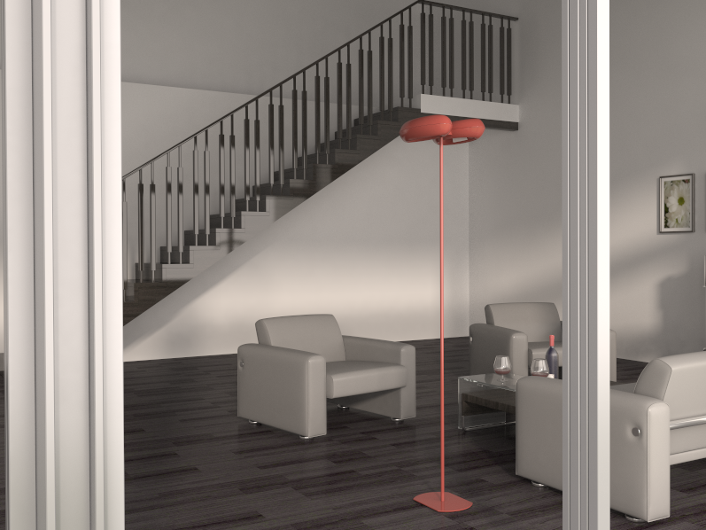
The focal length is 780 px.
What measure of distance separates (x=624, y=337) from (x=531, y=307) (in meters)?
2.10

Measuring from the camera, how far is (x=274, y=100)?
927 centimetres

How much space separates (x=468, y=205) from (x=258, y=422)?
20.3ft

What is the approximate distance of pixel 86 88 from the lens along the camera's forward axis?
1.69 meters

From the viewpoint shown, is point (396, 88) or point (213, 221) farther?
point (396, 88)

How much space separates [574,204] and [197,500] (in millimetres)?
2296

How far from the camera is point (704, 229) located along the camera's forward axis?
25.1 ft

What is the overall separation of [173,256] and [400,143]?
352cm

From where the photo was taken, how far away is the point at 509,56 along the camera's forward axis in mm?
9800

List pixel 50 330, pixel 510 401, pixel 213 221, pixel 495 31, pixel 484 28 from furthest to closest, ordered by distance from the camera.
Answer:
pixel 495 31, pixel 484 28, pixel 213 221, pixel 510 401, pixel 50 330

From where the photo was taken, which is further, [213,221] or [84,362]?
[213,221]

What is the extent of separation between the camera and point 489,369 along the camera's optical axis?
21.3ft

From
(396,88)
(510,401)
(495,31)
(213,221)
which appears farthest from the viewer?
(396,88)

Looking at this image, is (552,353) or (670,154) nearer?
(552,353)

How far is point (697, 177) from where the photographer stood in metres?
7.70

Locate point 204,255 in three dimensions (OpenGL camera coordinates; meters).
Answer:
(-1.49, 0.09, -7.83)

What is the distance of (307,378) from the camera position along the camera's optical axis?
4.85 m

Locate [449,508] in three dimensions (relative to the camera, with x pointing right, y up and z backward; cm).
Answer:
(44, -111, -359)

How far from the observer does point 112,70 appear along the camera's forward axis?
172 cm

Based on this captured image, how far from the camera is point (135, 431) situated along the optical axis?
5.18 meters

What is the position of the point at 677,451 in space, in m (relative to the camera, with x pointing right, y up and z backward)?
(1.49, -0.86, -3.63)

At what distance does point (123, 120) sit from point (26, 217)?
7051 mm

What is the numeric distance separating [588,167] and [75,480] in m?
1.77
